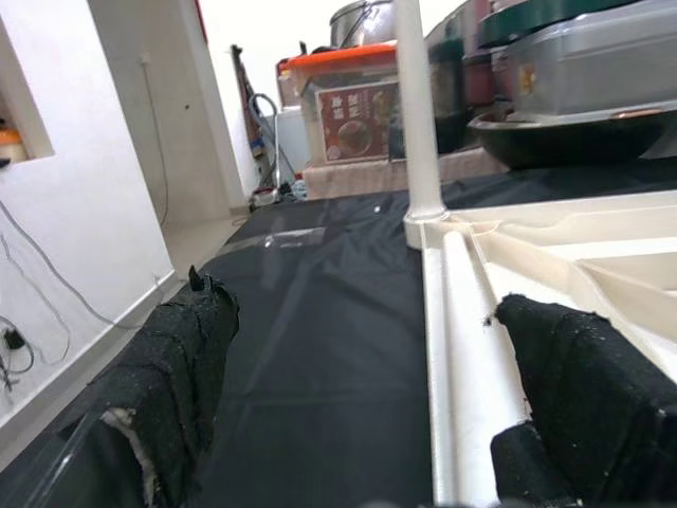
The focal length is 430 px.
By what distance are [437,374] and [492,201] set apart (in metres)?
0.426

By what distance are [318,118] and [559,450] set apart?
3.607 ft

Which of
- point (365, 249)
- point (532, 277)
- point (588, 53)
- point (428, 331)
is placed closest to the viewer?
point (428, 331)

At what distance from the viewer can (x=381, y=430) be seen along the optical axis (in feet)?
0.843

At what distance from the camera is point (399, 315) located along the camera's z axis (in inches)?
14.75

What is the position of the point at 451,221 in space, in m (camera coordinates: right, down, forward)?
(0.125, -0.039, 0.507)

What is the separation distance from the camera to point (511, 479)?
0.283 feet

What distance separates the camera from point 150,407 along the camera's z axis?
2.49 inches

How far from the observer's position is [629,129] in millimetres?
660

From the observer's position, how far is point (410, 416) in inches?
10.39

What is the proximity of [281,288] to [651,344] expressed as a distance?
1.050ft

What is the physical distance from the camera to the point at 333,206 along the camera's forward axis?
0.739 m

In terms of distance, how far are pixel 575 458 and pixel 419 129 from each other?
44.6 cm

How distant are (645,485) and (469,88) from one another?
44.87 inches

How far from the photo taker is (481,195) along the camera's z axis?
0.676 m

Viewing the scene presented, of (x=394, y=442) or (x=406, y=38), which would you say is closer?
(x=394, y=442)

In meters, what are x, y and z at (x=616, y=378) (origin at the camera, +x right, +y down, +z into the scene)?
(0.042, 0.019, 0.066)

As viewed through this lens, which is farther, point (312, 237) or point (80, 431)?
point (312, 237)

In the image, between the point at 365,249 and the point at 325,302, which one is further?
the point at 365,249

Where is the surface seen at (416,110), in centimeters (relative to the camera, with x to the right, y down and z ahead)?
(8.0, -15.9, 47.6)

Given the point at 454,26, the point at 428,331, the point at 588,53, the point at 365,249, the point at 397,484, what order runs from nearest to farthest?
1. the point at 397,484
2. the point at 428,331
3. the point at 365,249
4. the point at 588,53
5. the point at 454,26

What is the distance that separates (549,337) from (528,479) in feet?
0.090

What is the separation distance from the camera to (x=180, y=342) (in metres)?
0.075
